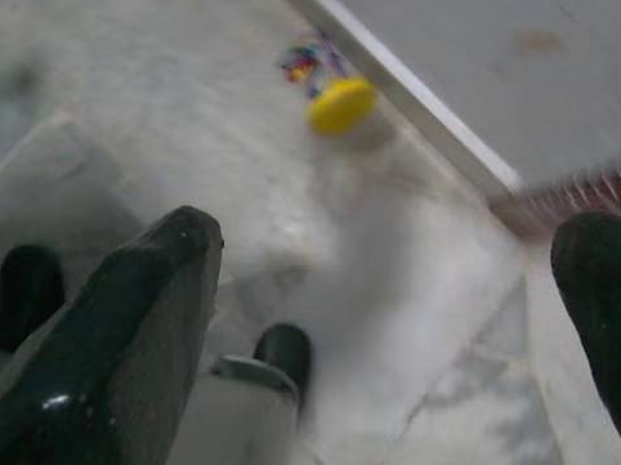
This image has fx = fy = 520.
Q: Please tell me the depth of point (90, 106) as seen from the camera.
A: about 0.673 m
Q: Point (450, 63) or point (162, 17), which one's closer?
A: point (450, 63)
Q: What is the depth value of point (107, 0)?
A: about 0.675 m
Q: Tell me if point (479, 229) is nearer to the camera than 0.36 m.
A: nope
